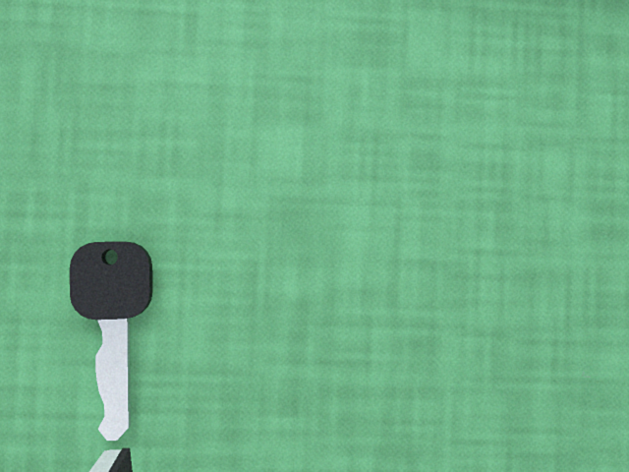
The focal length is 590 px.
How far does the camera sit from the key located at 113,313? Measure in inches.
6.0 in
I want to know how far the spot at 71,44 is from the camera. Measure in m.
0.159 m
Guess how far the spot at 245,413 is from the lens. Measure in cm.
15.6 cm
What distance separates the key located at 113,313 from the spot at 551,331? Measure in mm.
116 mm
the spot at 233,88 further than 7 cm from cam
yes
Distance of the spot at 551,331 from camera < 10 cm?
no
